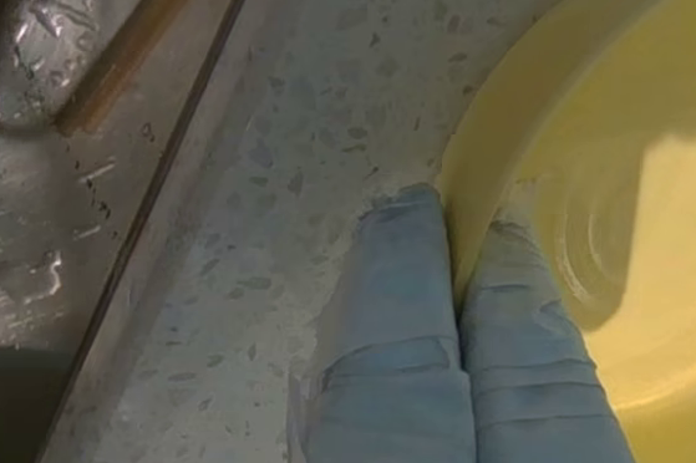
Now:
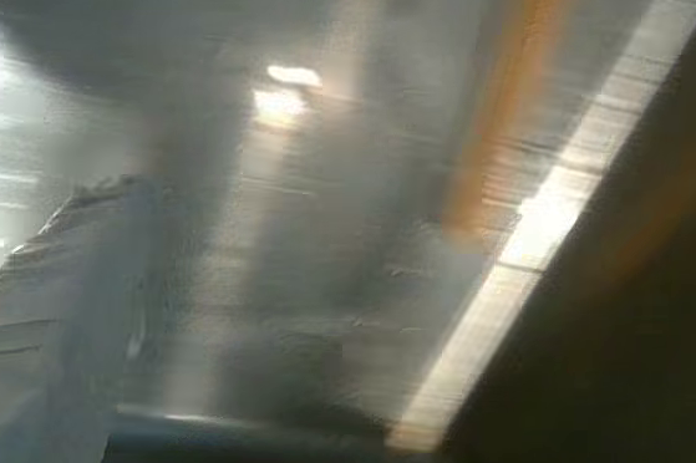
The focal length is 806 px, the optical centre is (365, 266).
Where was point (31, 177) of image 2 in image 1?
out of view
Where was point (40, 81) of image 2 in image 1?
out of view
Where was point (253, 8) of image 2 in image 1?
out of view
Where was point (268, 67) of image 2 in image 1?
out of view
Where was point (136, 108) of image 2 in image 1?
out of view
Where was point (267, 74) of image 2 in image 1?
out of view
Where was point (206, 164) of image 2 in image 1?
out of view
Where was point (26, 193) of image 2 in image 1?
out of view
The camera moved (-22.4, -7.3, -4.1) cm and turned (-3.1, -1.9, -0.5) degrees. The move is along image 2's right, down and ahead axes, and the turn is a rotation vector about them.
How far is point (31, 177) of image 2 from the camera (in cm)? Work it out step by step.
In image 1: out of view, so can't triangulate
Depth ~ 26.6 cm
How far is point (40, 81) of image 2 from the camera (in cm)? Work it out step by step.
In image 1: out of view, so can't triangulate
Depth ~ 25.3 cm
